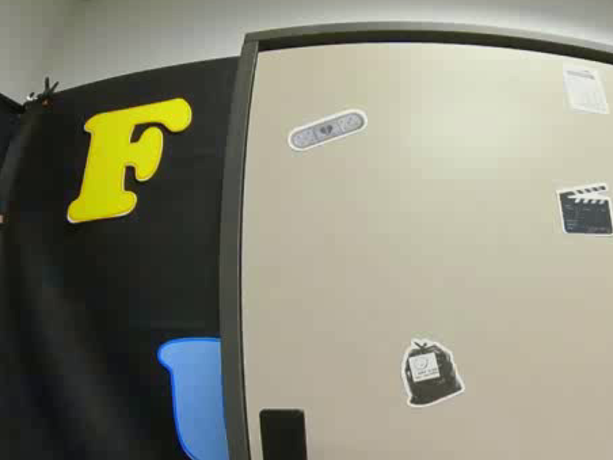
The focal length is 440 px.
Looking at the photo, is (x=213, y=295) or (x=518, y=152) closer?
(x=518, y=152)

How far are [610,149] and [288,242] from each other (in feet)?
0.81

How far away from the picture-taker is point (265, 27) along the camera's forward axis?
97.4 centimetres

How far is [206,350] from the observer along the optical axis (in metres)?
0.70

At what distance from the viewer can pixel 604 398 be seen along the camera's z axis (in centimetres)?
22.3

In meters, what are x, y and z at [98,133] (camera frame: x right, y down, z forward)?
(-0.446, -0.262, 0.871)

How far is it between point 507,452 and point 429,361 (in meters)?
0.09

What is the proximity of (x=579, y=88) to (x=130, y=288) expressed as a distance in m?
0.75

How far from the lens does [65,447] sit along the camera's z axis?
26.82 inches

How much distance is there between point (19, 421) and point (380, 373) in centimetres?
82.9

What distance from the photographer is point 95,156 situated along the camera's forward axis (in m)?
0.85

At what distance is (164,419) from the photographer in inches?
27.14

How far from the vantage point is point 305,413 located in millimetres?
256

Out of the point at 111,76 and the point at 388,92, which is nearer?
the point at 388,92

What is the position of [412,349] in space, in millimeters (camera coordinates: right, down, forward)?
(65, 83, 257)

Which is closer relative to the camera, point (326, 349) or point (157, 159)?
point (326, 349)

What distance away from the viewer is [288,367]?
0.875 ft
